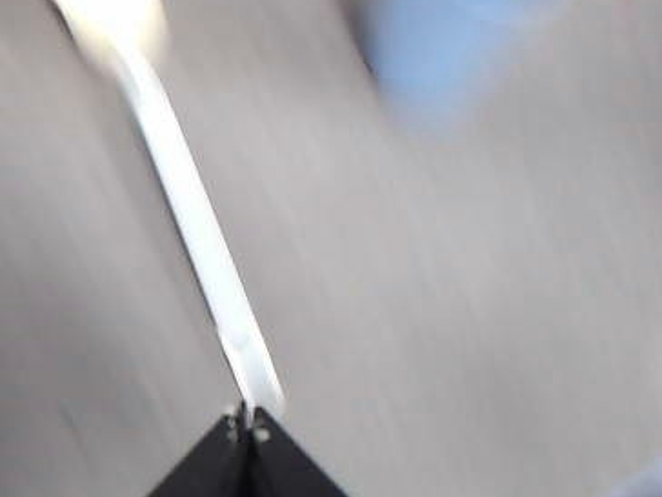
Tell me the distance from the viewpoint to the point at (628, 370). (in centimetres) Format: JSON
Answer:
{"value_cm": 44.1}
distance from camera to the point at (244, 230) in centimetres? Format: JSON
Answer:
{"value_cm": 42.9}
Which sits closer to the camera, the point at (533, 150) or the point at (655, 457), in this frame? Format: JSON
Answer:
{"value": "point at (655, 457)"}
Depth of the point at (530, 31) from the viewer in centimetres? Format: JSON
Answer:
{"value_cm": 55.0}
What's the depth to the point at (228, 166) in centimetres? Format: JSON
Answer:
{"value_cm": 44.7}
distance the point at (533, 150) and the point at (228, 166)
(in centimetres) Format: JSON
Answer:
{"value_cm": 18.3}
